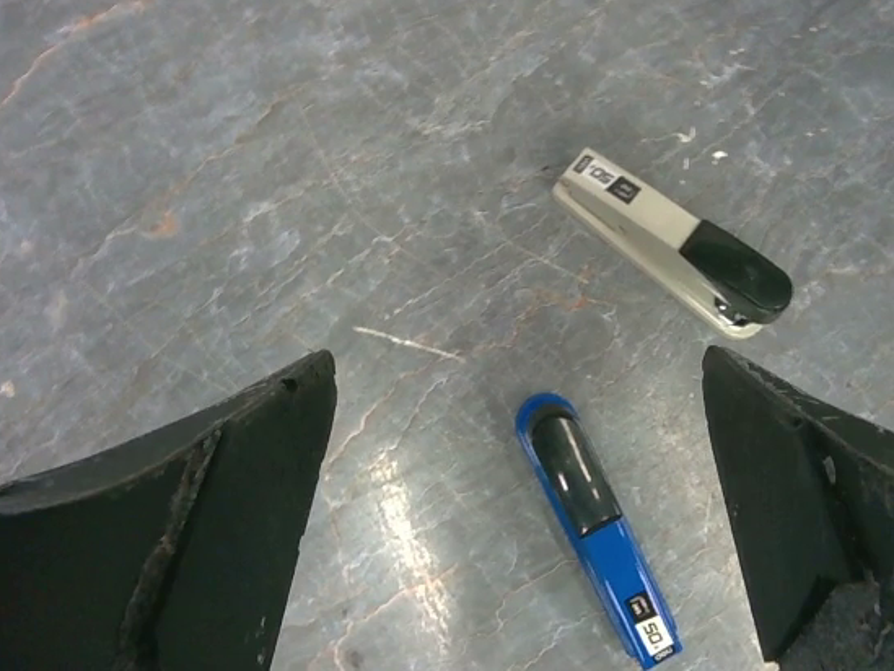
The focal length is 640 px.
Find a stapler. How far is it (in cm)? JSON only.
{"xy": [699, 263], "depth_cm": 34.6}
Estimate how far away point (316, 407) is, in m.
0.137
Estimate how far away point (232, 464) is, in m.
0.098
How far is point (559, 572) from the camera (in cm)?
36.4
